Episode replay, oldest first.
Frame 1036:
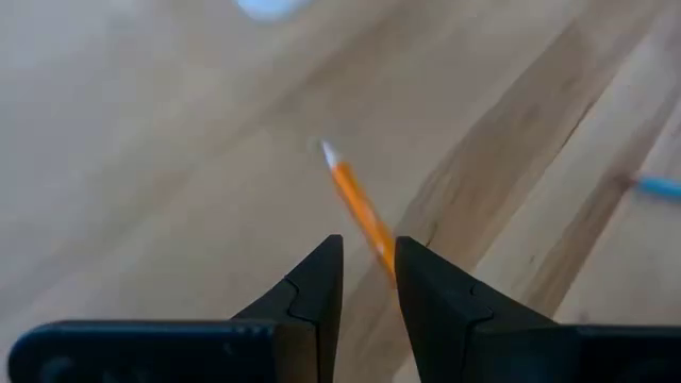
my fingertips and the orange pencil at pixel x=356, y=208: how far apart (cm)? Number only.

3.8

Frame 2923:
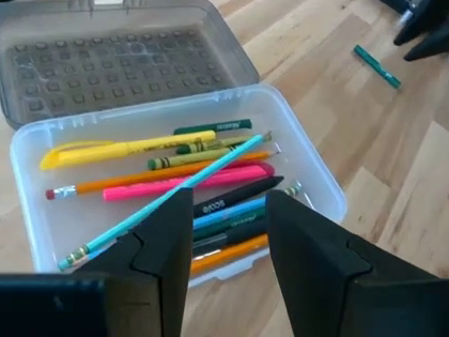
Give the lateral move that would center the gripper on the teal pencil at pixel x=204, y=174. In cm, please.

0.9 to the left

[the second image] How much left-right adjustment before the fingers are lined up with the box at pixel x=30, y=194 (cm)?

13.4 to the left

